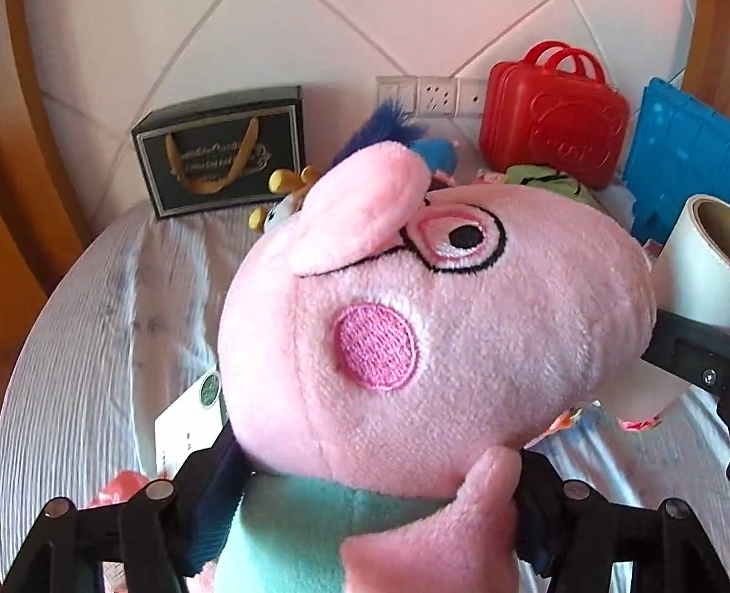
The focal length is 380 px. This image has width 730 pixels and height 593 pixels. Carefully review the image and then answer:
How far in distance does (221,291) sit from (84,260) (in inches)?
12.38

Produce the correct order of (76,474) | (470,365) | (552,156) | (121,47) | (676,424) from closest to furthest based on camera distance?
(470,365) → (76,474) → (676,424) → (121,47) → (552,156)

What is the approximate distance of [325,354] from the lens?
0.075m

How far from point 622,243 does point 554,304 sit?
0.028 metres

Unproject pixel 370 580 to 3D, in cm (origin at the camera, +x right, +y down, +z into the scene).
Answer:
(0.1, 5.8, 6.2)

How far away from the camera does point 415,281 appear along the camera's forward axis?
0.242 feet

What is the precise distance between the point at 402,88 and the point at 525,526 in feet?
2.364

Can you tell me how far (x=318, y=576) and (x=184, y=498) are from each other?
36mm

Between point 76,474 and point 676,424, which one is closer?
point 76,474

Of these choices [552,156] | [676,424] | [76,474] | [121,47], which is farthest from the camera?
[552,156]

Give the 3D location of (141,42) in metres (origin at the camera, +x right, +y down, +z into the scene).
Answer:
(-0.378, -0.440, 0.455)

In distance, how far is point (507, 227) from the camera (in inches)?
3.08

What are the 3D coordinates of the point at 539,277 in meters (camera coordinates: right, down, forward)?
(0.036, -0.004, 0.073)

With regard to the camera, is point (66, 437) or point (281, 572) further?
point (66, 437)

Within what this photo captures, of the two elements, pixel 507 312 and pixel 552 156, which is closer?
pixel 507 312

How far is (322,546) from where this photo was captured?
0.075 meters

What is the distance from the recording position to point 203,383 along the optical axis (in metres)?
0.282

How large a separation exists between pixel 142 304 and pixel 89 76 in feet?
1.485

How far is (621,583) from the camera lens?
20.7cm

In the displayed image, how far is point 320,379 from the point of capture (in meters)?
0.075

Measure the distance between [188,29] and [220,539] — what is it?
0.697 m

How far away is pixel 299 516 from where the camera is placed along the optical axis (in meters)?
0.080

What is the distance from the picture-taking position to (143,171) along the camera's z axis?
524mm
